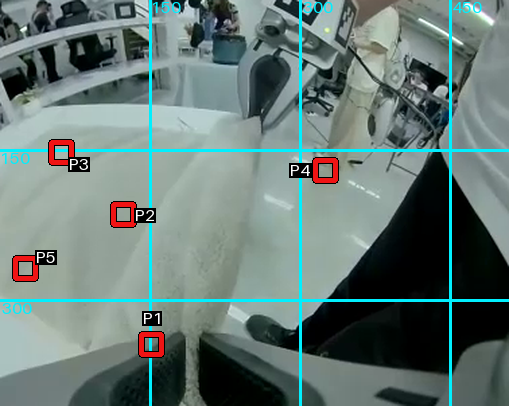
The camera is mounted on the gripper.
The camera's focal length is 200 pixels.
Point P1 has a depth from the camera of 0.074 m.
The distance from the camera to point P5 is 0.101 m.
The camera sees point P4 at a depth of 1.973 m.
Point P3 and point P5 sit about 0.228 m from each other.
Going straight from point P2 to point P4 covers 1.991 m.
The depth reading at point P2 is 0.173 m.
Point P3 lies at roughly 0.236 m from the camera.
